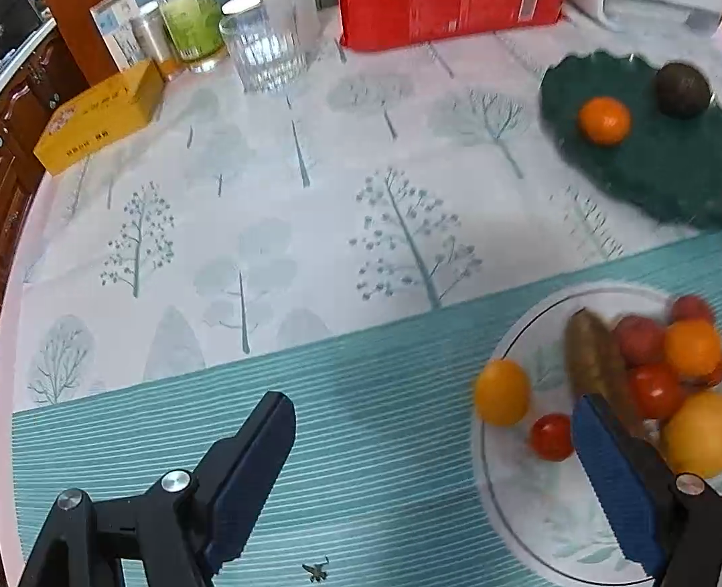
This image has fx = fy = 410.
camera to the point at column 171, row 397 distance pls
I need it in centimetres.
Around 25.8 centimetres.

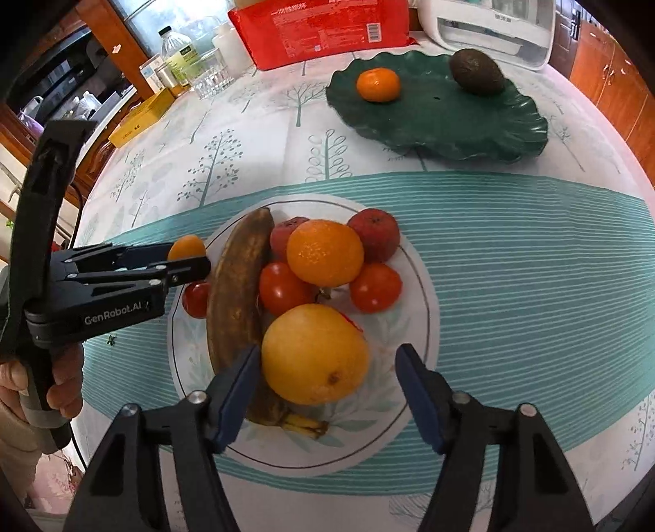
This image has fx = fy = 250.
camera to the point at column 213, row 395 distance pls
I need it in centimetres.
Around 7.3 centimetres.

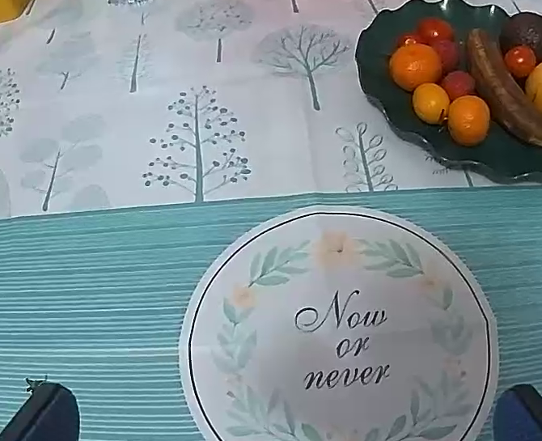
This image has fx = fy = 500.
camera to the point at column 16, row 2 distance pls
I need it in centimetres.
Around 53.4 centimetres.

